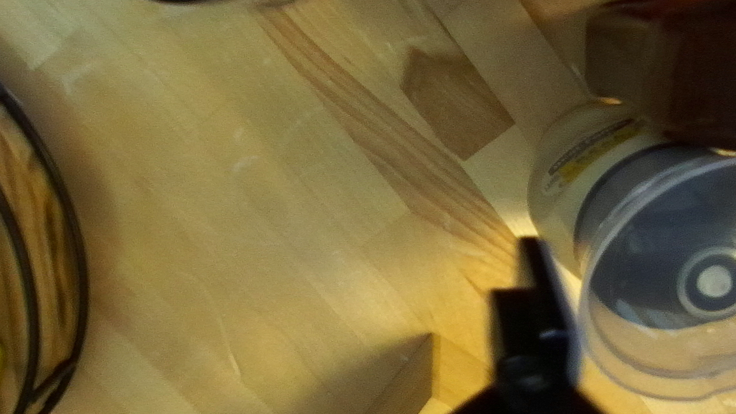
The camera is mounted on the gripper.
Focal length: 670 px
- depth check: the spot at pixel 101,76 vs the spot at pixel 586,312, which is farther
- the spot at pixel 101,76
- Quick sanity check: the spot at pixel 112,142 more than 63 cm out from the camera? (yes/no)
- no
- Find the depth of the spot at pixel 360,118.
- 27.6 cm
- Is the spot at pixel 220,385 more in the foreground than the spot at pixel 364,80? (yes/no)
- no
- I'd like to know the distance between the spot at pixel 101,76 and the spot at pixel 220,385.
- 14.5 cm
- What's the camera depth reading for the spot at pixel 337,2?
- 26.4 cm
